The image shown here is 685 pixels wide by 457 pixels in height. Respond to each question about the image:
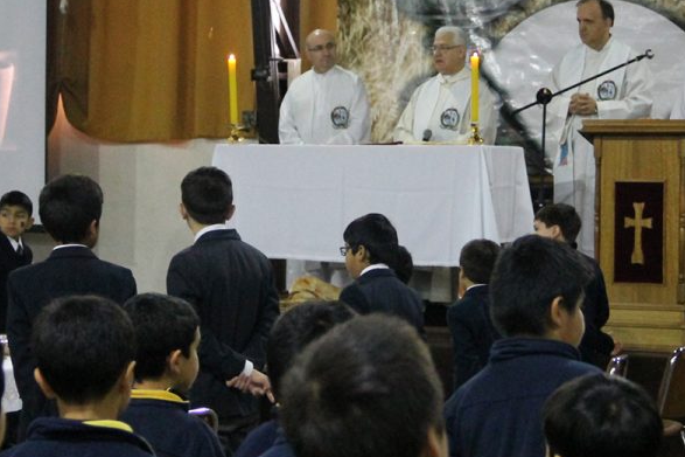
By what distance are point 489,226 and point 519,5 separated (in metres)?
2.55

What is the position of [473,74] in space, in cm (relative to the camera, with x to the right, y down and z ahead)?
(62, -73, 694)

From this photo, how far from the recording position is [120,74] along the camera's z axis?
923 centimetres

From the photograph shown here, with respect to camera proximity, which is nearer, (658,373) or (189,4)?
(658,373)

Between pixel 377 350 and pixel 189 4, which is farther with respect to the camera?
pixel 189 4

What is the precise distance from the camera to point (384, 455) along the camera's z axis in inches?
63.4

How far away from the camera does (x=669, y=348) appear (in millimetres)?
6720

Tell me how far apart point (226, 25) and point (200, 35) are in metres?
0.18

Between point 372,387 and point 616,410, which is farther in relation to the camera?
point 616,410

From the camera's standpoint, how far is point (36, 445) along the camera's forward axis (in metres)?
2.49

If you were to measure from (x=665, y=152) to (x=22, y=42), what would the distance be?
4.23 meters

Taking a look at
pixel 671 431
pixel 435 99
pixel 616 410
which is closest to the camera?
pixel 616 410

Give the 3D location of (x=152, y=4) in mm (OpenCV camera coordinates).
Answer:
(-1189, -1400, 9187)

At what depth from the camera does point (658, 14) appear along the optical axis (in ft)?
28.6

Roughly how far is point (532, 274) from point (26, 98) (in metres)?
6.61

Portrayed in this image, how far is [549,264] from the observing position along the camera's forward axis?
3.02 m

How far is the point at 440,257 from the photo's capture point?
711 cm

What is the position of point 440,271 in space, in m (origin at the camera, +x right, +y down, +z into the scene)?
(0.53, 0.23, 7.97)

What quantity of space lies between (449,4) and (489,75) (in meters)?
0.52

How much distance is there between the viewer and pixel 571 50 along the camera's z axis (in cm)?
849

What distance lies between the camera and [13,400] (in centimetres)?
465

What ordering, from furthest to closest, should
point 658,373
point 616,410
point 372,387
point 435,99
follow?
point 435,99 > point 658,373 > point 616,410 > point 372,387

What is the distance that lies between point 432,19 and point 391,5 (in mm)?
278
